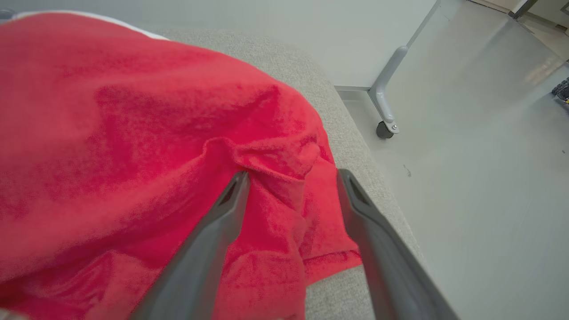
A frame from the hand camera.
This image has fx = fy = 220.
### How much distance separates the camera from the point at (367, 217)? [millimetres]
78 mm.

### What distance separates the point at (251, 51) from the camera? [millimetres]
279 mm.

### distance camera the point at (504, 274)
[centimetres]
49.8 cm.

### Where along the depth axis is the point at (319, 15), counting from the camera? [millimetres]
541 mm.

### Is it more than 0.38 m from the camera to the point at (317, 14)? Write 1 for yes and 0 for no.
1

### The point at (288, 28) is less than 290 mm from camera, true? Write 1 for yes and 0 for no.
0

